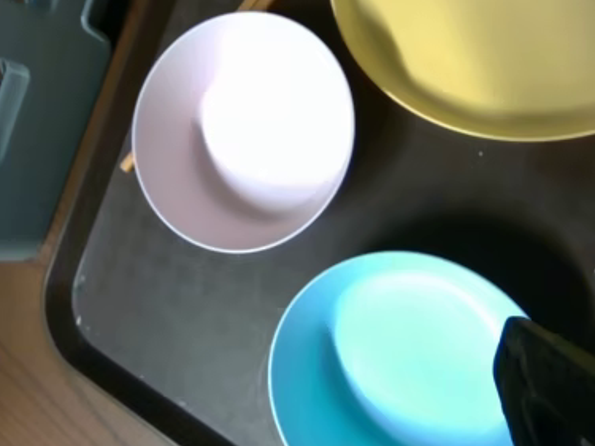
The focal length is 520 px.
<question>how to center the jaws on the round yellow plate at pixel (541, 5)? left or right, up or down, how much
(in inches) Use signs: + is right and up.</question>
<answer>6, 2</answer>
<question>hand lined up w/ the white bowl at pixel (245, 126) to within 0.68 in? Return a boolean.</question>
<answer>False</answer>
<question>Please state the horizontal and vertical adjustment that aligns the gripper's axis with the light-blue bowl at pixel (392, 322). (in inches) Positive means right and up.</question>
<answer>3, -4</answer>
